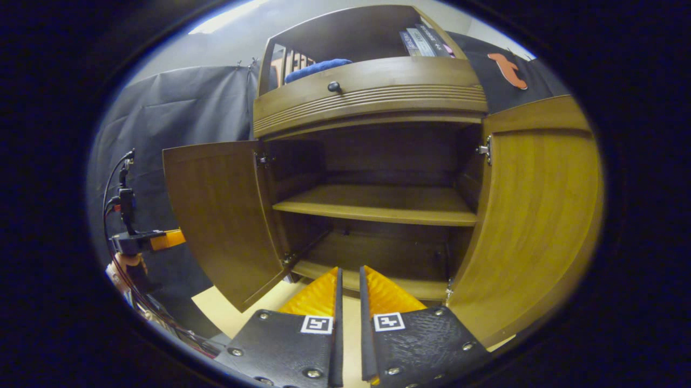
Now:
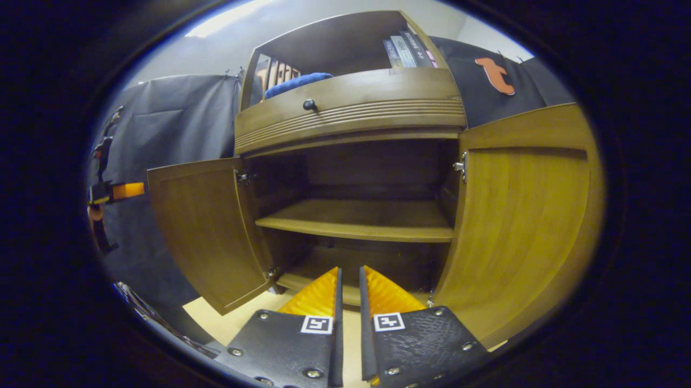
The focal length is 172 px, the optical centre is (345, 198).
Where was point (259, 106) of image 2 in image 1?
[280, 90]
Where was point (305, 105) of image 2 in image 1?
[329, 88]
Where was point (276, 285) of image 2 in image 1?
[291, 274]
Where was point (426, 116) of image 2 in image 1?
[449, 100]
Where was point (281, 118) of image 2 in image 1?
[303, 101]
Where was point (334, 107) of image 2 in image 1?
[359, 89]
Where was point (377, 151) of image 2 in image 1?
[397, 137]
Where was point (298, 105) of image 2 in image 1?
[321, 88]
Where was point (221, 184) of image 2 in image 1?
[238, 167]
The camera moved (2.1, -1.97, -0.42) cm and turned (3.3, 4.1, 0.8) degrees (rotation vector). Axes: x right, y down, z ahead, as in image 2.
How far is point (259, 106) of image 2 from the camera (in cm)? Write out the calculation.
Match in image 1: (280, 90)
Lens distortion: too large to triangulate
Depth by eye ≈ 28.9 cm
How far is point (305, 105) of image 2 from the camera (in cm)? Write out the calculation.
Match in image 1: (329, 88)
Lens distortion: too large to triangulate
Depth by eye ≈ 24.1 cm
